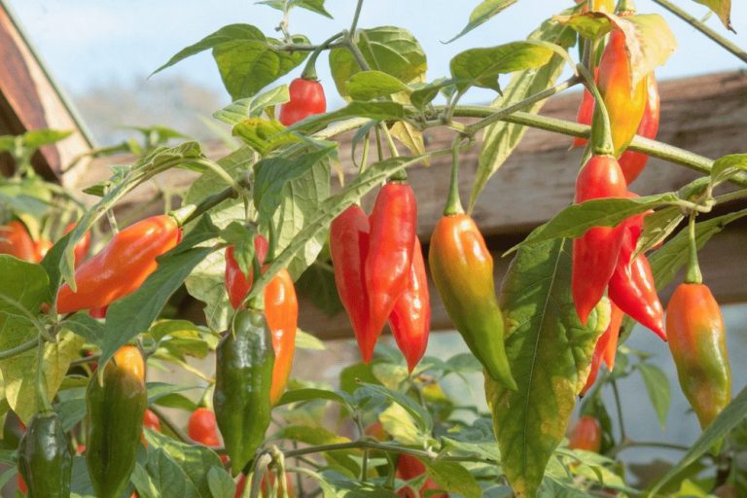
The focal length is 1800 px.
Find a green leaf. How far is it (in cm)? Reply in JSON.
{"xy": [514, 94], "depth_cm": 84.3}
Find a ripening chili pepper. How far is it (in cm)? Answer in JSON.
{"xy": [388, 255], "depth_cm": 71.2}
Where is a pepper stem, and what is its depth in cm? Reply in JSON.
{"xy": [599, 118], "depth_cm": 70.3}
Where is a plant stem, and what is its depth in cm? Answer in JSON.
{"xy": [519, 105], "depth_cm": 69.4}
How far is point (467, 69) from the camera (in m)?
0.688
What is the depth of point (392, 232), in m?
0.713
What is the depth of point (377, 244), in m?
0.714
